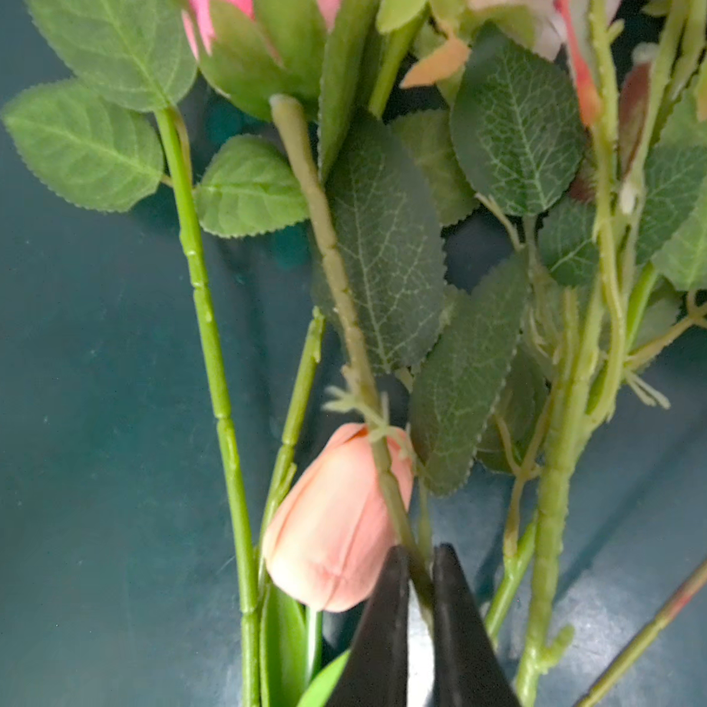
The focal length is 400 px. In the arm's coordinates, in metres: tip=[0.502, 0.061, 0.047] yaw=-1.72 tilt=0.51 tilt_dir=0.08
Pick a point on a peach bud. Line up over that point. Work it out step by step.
Peach bud: at (336, 521)
Going straight down, the gripper lands at: (412, 573)
Offset right in the picture ≈ -0.020 m
Offset up in the picture ≈ 0.010 m
Picture right, in the arm's axes = (cos(yaw), sin(yaw)) = (cos(-1.72), sin(-1.72)) = (-0.149, -0.989)
Picture up, in the arm's axes = (-sin(yaw), cos(yaw)) = (0.989, -0.149)
Move = offset right * picture right + offset up * picture up = -0.020 * (-0.149, -0.989) + 0.010 * (0.989, -0.149) = (0.013, 0.018) m
Goal = tip + move = (0.502, 0.061) + (0.013, 0.018) = (0.515, 0.079) m
Length of the move = sqrt(0.013^2 + 0.018^2) = 0.022 m
Lined up before moving (within 0.02 m)? 0.022 >= 0.02, so no
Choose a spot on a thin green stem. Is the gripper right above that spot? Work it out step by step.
Thin green stem: at (344, 306)
Going straight down, the gripper lands at: (412, 573)
Offset right in the picture ≈ -0.019 m
Offset up in the picture ≈ 0.061 m
Picture right, in the arm's axes = (cos(yaw), sin(yaw)) = (cos(-1.72), sin(-1.72)) = (-0.149, -0.989)
Picture up, in the arm's axes = (-sin(yaw), cos(yaw)) = (0.989, -0.149)
Move = offset right * picture right + offset up * picture up = -0.019 * (-0.149, -0.989) + 0.061 * (0.989, -0.149) = (0.063, 0.010) m
Goal = tip + move = (0.502, 0.061) + (0.063, 0.010) = (0.565, 0.071) m
Length of the move = sqrt(0.063^2 + 0.010^2) = 0.064 m
Lined up (within 0.02 m)? 0.064 >= 0.02, so no
